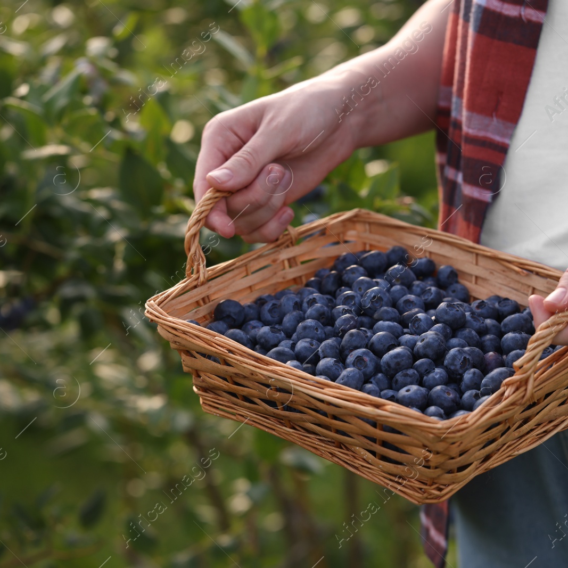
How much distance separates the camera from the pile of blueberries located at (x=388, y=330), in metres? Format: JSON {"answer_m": 0.638}
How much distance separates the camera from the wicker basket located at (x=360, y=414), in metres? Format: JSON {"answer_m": 0.528}
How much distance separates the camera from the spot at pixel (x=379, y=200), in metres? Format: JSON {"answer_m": 0.832}
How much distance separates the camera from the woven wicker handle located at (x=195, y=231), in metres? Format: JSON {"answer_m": 0.639}
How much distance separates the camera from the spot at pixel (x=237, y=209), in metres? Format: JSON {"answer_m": 0.687}
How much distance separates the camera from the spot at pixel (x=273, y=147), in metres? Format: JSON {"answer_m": 0.670}
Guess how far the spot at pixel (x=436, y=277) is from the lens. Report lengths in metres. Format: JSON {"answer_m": 0.722}
